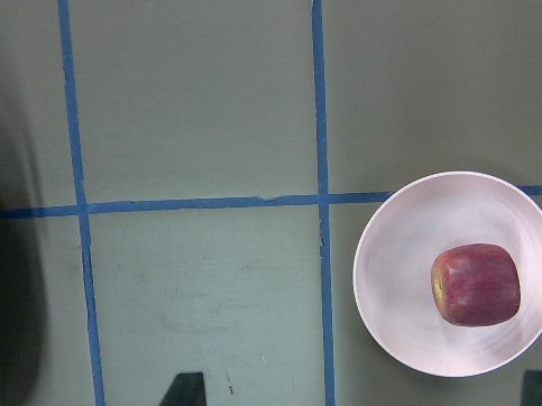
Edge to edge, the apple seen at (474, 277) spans 7.3 cm.
